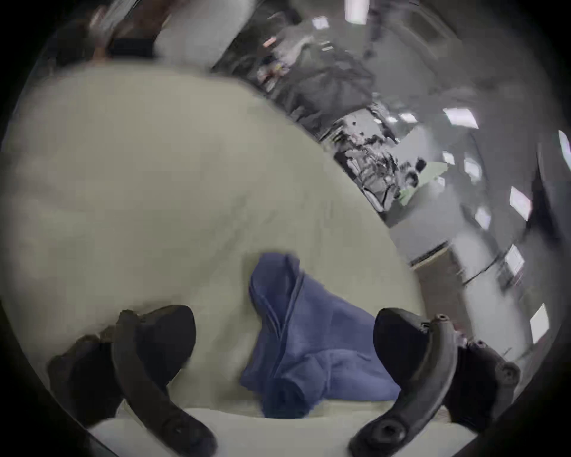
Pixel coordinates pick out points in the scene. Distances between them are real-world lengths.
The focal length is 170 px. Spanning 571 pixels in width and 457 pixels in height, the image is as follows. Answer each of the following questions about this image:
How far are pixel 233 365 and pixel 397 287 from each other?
64.4cm

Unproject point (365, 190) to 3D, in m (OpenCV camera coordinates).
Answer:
(1.425, -0.694, 2.790)

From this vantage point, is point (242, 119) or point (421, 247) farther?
point (421, 247)

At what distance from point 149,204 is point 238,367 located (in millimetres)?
155

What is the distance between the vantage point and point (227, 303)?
0.125m

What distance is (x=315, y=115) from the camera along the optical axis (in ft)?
2.887

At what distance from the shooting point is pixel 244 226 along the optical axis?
18.5 centimetres

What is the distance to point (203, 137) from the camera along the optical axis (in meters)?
0.223

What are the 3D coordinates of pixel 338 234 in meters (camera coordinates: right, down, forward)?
(0.112, 0.011, 0.351)

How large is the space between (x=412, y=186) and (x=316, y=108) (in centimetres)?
254.4

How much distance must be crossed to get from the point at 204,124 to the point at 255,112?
32.9cm

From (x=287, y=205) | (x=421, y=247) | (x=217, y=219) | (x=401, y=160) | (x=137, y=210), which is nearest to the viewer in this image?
(x=137, y=210)

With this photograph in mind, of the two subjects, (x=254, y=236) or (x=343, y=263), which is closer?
(x=254, y=236)

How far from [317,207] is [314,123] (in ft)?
2.919

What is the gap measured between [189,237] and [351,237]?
372 mm

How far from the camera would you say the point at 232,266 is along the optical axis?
147mm

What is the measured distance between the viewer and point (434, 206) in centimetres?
230.8

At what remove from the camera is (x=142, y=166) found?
12.7cm

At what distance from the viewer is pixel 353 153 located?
3.230 metres

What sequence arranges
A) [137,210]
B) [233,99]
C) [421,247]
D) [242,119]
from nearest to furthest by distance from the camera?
[137,210]
[242,119]
[233,99]
[421,247]

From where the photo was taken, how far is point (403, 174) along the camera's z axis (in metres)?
2.357

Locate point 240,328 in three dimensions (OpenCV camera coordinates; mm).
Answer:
(-37, 81, 120)
